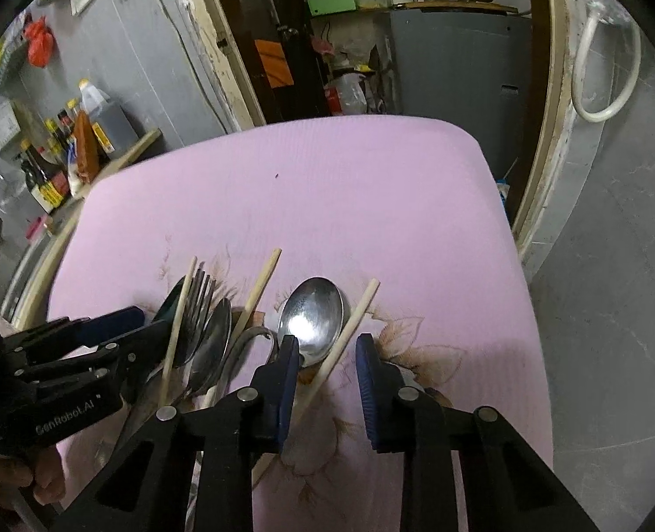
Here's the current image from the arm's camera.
Is the distance from the camera to the chopstick located at (348, 330) smaller than the distance from the camera to the fork located at (197, 304)? Yes.
which one is more distant the spot at pixel (295, 505) or the spot at pixel (392, 247)
Tell me briefly. The spot at pixel (392, 247) sits farther back.
how far between the chopstick located at (348, 330) and the spot at pixel (455, 361)
Use millimeters. Roughly is fine. Tell me briefly. Somewhere around 52 mm.
If I'm looking through this camera, how far away is the spot at pixel (455, 361)? Use millimeters. Roughly is fine. Tell me briefly. 102 mm, roughly.
